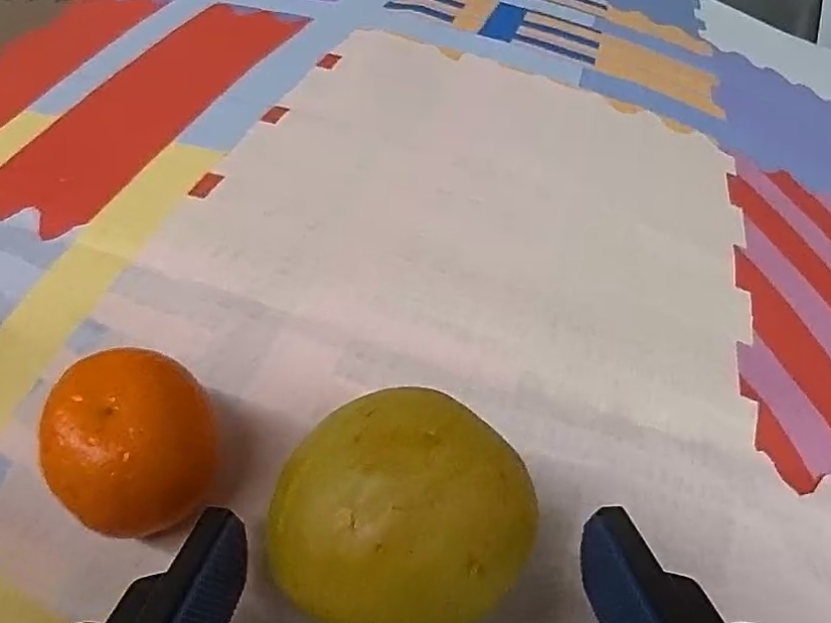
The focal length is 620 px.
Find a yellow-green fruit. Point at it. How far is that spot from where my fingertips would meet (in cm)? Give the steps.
Where the fingertips would meet: at (419, 521), depth ≈ 12.9 cm
Yellow-green fruit: at (401, 525), depth ≈ 9.4 cm
Ahead = object depth − fingertip depth = 9.4 − 12.9 = -3.5 cm
Right of the fingertips ≈ -0.3 cm
Down from the fingertips ≈ -0.9 cm
Distance = √(ahead² + right² + down²) = √((-3.5)² + (-0.3)² + (-0.9)²) = 3.6 cm
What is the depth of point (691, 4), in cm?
40.0
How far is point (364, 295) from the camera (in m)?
0.177
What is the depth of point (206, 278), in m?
0.174
